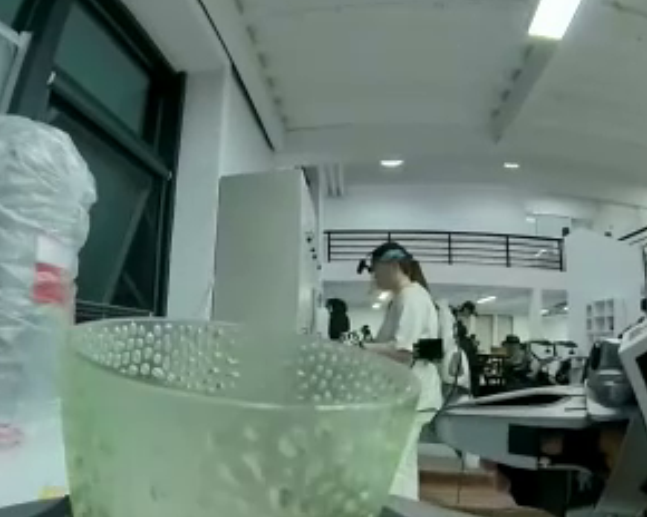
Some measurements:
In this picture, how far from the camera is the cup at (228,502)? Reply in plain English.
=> Depth: 0.040 m.
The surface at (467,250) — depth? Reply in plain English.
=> About 6.584 m from the camera.
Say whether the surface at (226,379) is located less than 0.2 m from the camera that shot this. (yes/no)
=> Yes
